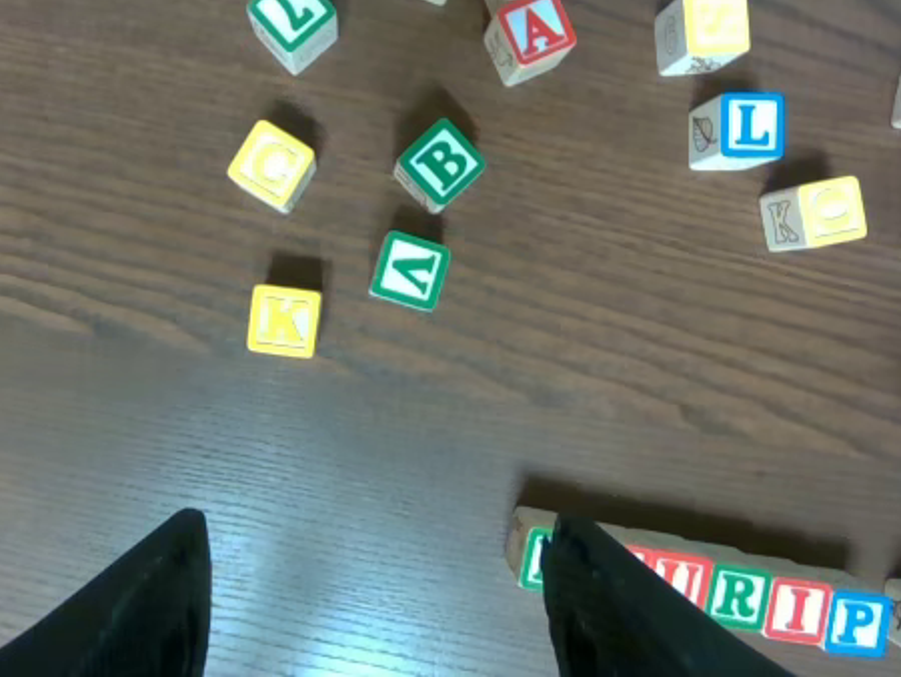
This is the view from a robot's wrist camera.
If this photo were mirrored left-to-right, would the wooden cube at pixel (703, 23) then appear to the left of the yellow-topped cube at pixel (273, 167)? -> yes
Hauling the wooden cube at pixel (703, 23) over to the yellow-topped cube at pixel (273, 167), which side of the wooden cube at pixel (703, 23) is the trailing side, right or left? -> right
